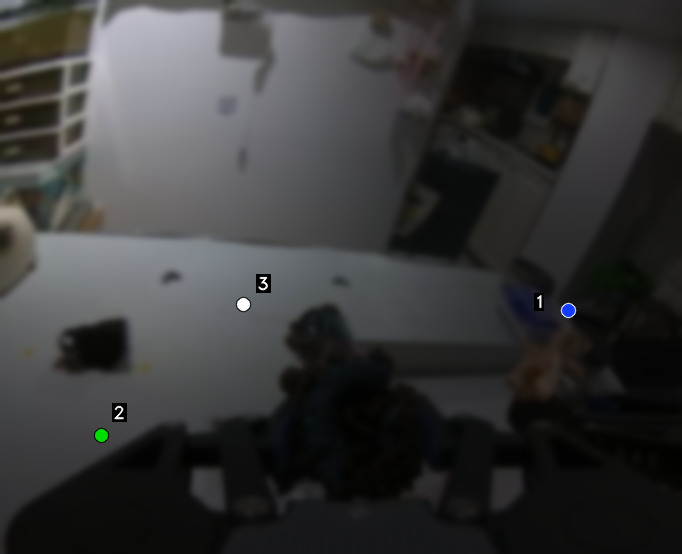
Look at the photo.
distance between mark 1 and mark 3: 70.1 in
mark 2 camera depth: 10.3 in
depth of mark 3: 18.5 in
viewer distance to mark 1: 64.2 in
